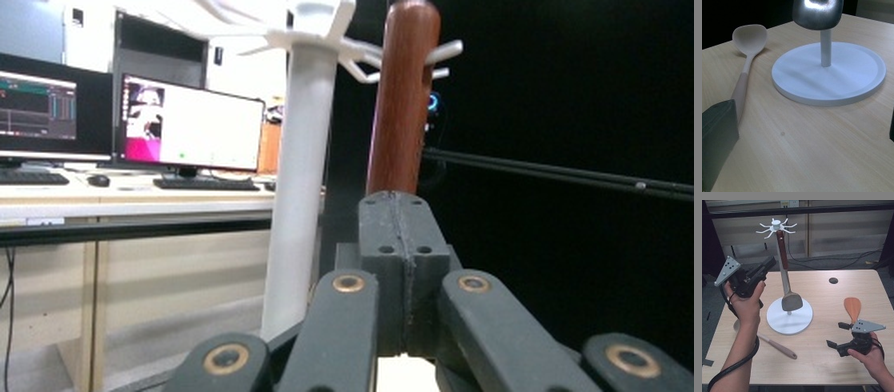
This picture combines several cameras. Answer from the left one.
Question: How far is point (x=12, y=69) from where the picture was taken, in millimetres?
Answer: 1246

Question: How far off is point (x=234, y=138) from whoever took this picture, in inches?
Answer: 69.0

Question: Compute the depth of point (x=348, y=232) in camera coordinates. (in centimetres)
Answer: 146.9

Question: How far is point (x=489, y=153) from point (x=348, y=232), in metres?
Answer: 0.600

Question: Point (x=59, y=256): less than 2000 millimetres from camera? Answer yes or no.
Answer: yes

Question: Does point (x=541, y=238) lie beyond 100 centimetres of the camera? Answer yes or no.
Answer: yes

